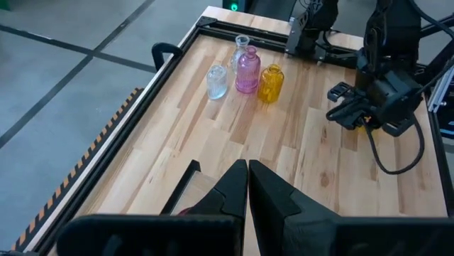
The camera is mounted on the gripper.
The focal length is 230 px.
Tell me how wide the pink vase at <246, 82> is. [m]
Width-wise, the pink vase at <246, 82> comes in at 0.056m.

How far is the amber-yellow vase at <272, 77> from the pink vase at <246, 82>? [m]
The actual distance between the amber-yellow vase at <272, 77> and the pink vase at <246, 82> is close to 0.077m.

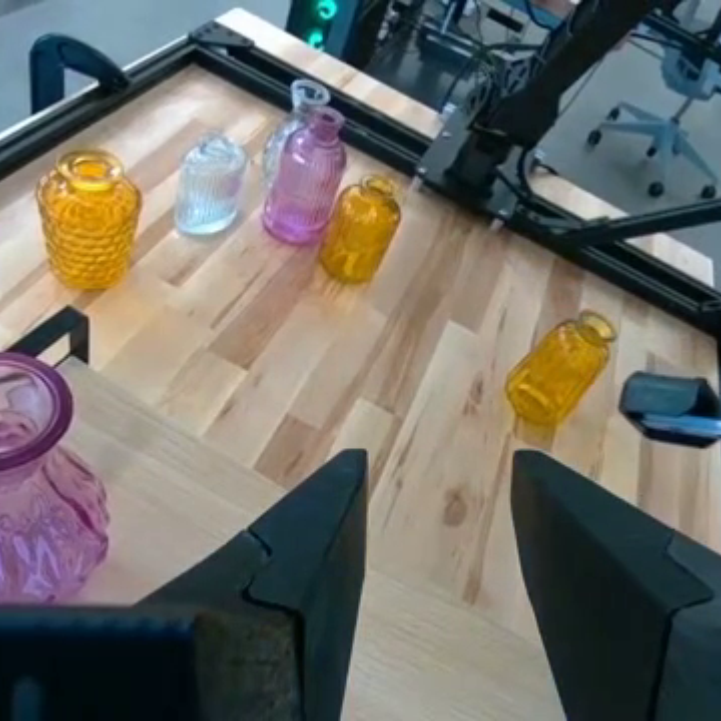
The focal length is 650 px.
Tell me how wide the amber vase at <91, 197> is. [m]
Width-wise, the amber vase at <91, 197> comes in at 0.068m.

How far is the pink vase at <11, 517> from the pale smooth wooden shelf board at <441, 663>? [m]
The actual distance between the pink vase at <11, 517> and the pale smooth wooden shelf board at <441, 663> is close to 0.184m.

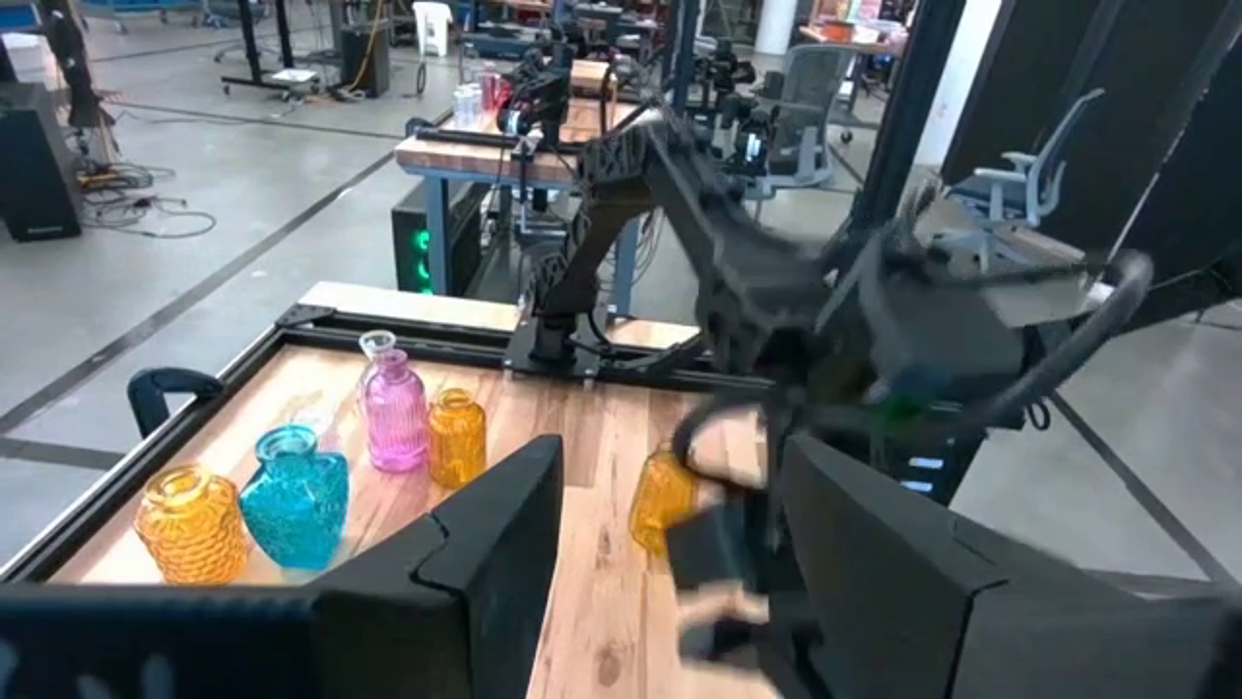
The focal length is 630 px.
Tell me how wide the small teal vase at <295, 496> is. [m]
Width-wise, the small teal vase at <295, 496> comes in at 0.081m.

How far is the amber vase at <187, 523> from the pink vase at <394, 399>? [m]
The actual distance between the amber vase at <187, 523> and the pink vase at <394, 399> is close to 0.204m.

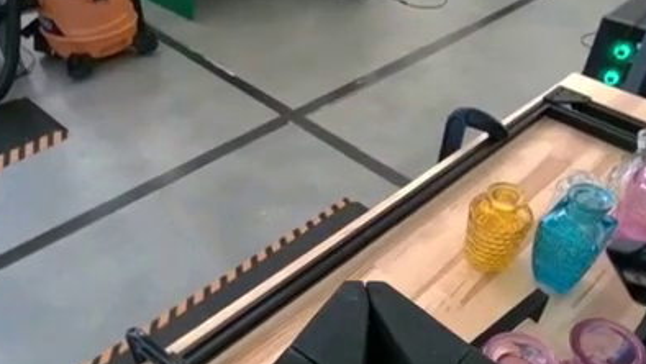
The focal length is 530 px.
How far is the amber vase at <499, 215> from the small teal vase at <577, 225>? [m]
The actual distance between the amber vase at <499, 215> and the small teal vase at <577, 225> is close to 0.081m.

